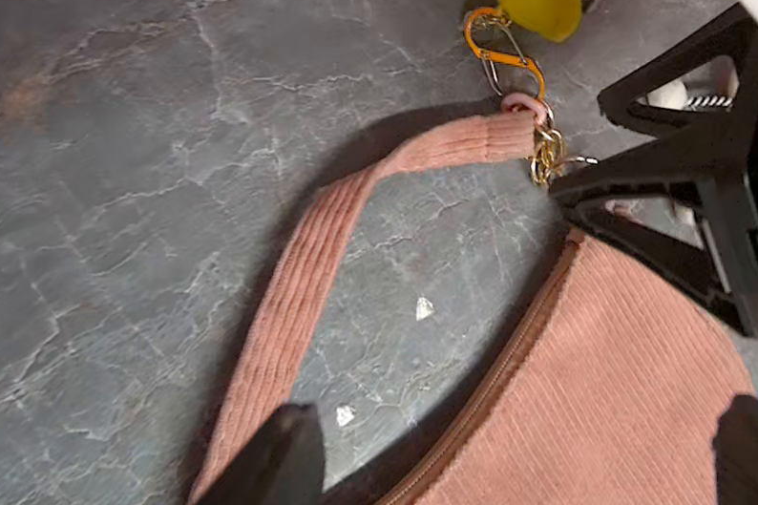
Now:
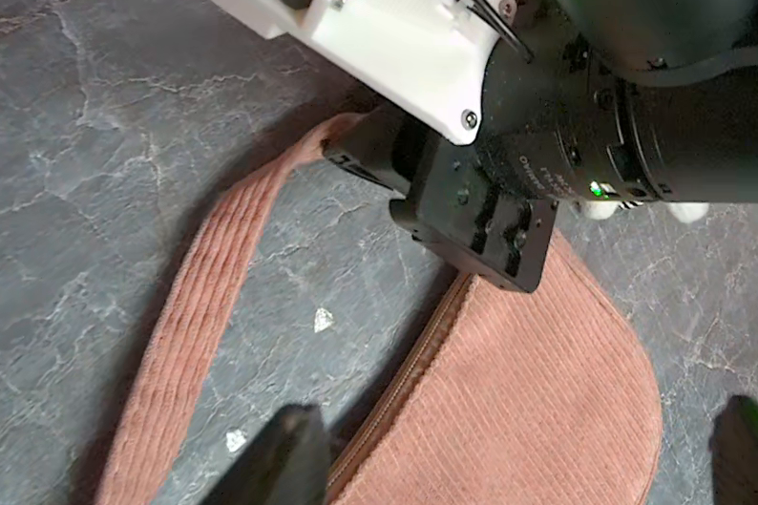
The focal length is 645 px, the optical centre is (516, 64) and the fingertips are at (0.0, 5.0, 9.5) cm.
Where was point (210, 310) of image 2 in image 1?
[307, 296]
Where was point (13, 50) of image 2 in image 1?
[160, 51]
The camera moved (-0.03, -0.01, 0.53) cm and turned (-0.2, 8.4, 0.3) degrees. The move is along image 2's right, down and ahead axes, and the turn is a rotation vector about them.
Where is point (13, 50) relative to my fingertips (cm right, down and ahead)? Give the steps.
Match in image 1: (160, 51)
Lens distortion: small, but non-square pixels can throw off triangulation
Estimated depth: about 22.1 cm
Right of the camera = (x - centre x) * depth / focal length = (13 - 516) * 22.1 / 645 = -17.2 cm
Down from the camera = (y - centre y) * depth / focal length = (50 - 64) * 22.1 / 645 = -0.5 cm
From the fingertips = (right, down, depth) - fingertips = (-17.2, -0.5, 22.1) - (0.0, 5.0, 9.5) = (-17.2, -5.5, 12.6) cm
Is that point where the fingertips would close? no
